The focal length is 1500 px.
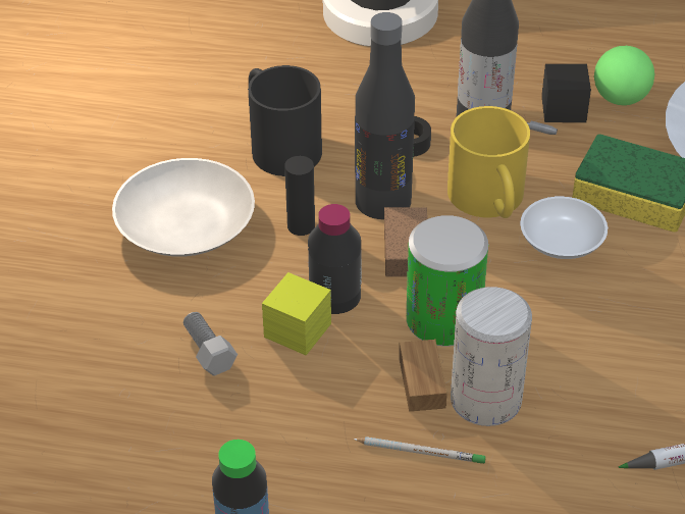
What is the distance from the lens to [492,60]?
1586mm

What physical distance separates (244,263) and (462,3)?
0.515m

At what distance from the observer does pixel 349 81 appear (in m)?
1.741

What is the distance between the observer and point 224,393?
4.613ft

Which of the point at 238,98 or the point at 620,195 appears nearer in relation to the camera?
the point at 620,195

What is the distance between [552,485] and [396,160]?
0.379 m

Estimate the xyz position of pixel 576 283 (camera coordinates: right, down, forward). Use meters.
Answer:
(0.234, 0.026, 1.506)

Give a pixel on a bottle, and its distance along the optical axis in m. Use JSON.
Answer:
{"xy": [240, 480], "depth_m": 1.219}

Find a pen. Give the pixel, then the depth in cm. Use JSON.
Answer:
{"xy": [422, 450], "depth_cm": 134.9}

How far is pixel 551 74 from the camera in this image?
1671mm

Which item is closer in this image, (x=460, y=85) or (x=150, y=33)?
(x=460, y=85)

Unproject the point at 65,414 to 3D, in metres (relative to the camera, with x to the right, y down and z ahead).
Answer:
(-0.257, 0.146, 1.388)

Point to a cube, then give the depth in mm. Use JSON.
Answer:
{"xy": [297, 313], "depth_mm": 1413}

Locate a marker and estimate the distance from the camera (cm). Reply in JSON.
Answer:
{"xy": [672, 455], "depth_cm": 133.1}

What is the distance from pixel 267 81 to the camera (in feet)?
5.309

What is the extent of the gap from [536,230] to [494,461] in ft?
0.985

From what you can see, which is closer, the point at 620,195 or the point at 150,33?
the point at 620,195

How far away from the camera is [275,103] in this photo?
1.645 m

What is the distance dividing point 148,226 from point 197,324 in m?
0.172

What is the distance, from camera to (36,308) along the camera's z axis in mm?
1485

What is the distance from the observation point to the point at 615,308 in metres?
1.481
